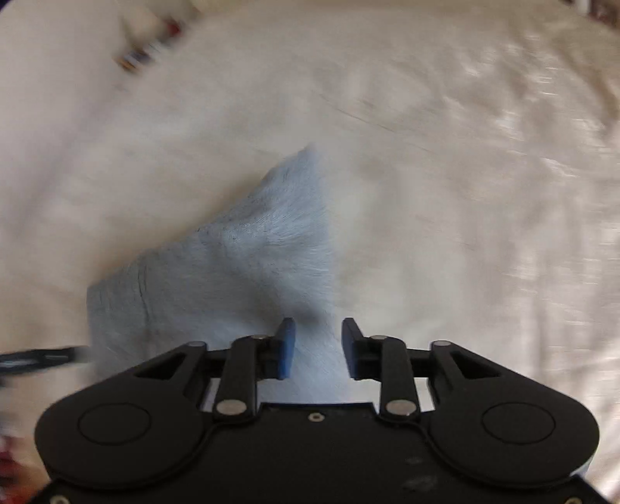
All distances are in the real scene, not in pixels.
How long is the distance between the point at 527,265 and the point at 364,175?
0.168m

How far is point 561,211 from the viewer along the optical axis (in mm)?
196

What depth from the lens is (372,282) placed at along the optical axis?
0.716 ft

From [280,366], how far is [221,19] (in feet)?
4.423

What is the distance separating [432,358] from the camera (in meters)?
0.087

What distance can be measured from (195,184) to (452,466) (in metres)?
0.365

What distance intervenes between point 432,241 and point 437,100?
204mm

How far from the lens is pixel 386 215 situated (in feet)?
0.790

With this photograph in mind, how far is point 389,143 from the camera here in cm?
27.8

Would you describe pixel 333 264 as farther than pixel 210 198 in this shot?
No

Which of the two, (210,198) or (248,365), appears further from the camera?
(210,198)

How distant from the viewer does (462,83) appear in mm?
304

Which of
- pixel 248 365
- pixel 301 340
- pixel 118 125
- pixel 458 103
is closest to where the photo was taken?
pixel 248 365

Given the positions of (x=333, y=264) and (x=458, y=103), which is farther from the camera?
(x=458, y=103)

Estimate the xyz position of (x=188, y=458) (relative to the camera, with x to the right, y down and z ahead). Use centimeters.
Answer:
(-2.4, 3.6, 4.1)

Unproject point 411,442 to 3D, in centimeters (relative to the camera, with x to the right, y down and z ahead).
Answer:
(1.8, 3.6, 4.7)

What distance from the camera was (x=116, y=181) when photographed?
41.2cm

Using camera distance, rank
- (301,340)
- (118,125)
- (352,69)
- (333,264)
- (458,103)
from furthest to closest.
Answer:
1. (118,125)
2. (352,69)
3. (458,103)
4. (333,264)
5. (301,340)

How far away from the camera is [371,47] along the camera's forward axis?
39.9 cm

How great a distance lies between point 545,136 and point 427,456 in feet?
1.168

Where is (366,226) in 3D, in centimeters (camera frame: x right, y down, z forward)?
(4.1, -2.8, 24.1)

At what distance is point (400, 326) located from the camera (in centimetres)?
19.9

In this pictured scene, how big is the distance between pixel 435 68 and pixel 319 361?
1.365 feet
